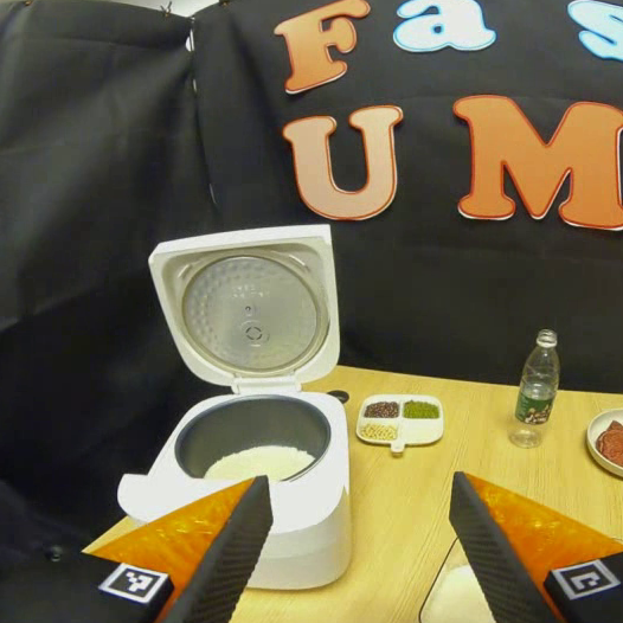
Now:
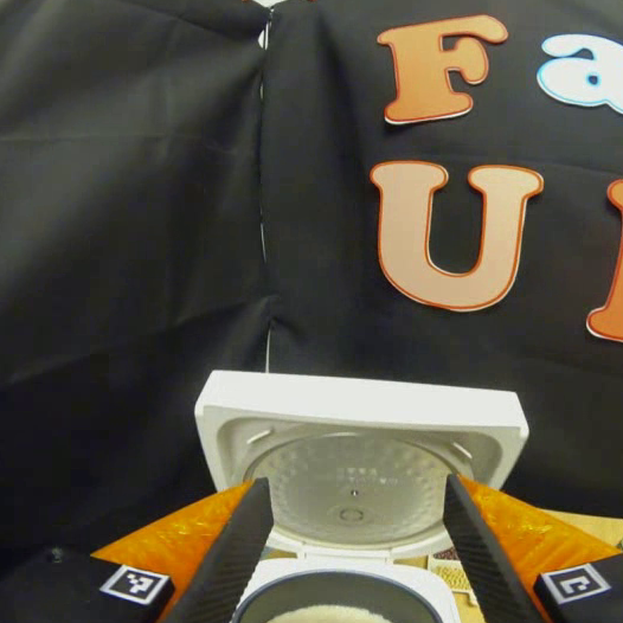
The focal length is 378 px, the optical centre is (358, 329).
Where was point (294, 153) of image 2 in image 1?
[225, 127]
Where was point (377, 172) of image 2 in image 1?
[287, 130]
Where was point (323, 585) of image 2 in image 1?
[248, 416]
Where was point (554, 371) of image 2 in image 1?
[447, 253]
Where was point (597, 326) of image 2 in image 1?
[467, 209]
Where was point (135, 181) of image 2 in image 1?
[109, 166]
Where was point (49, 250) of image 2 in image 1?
[55, 220]
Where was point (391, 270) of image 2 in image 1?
[308, 199]
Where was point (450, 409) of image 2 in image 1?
[278, 233]
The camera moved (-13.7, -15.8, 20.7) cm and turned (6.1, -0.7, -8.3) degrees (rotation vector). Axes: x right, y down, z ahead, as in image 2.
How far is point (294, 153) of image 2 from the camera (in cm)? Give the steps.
Match in image 1: (225, 127)
Lens distortion: too large to triangulate
Depth ≈ 78.0 cm
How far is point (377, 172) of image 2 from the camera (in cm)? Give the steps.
Match in image 1: (287, 130)
Lens distortion: too large to triangulate
Depth ≈ 71.5 cm
